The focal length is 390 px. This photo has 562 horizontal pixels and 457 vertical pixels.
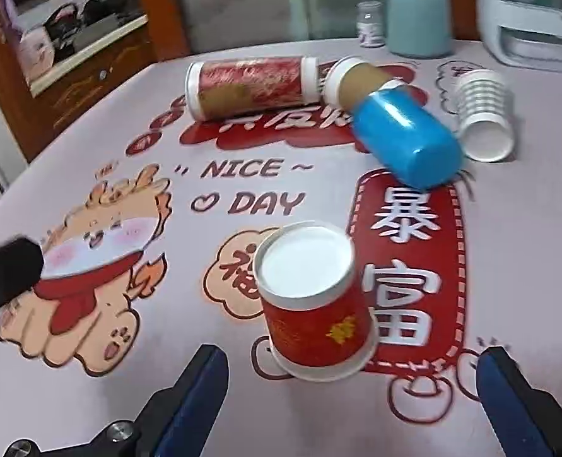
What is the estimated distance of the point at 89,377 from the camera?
0.26 metres

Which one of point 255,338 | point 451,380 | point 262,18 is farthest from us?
point 262,18

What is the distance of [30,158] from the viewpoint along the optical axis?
128.1 cm

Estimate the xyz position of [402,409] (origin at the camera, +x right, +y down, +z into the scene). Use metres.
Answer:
(0.067, 0.105, 0.198)

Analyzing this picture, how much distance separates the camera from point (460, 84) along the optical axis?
14.22 inches

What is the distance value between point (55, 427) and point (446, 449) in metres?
0.28

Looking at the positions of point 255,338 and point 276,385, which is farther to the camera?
point 255,338

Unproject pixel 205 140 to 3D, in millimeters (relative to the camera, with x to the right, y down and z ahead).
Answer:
(-100, -114, 492)

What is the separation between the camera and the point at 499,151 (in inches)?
12.96

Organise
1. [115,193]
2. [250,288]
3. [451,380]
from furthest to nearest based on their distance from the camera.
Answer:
[115,193], [250,288], [451,380]

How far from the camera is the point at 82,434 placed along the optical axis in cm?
22.8

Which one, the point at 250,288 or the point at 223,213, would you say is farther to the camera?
the point at 223,213

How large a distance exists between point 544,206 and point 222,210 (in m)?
0.30

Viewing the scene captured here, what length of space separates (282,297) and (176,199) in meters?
0.26

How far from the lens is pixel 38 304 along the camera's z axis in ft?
1.11

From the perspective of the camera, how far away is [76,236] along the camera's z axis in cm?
40.5

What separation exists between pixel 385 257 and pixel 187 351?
0.16 meters

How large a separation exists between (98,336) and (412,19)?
1.997 feet

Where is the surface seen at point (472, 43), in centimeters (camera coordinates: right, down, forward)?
(35.2, -37.0, 62.4)

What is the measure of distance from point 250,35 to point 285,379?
823 millimetres

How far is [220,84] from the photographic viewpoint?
0.47m

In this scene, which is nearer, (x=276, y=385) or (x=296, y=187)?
(x=276, y=385)

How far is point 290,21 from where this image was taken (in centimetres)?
78.9
